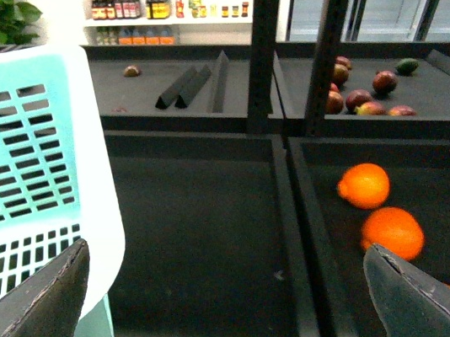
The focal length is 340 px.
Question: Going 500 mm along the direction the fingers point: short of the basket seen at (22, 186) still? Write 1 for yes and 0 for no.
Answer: 0

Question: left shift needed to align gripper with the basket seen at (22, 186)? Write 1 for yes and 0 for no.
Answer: 1

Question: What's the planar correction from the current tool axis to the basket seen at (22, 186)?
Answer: left by 203 mm, then down by 122 mm

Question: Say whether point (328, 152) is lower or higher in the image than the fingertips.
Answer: higher

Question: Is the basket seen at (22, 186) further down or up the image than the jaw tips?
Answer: up

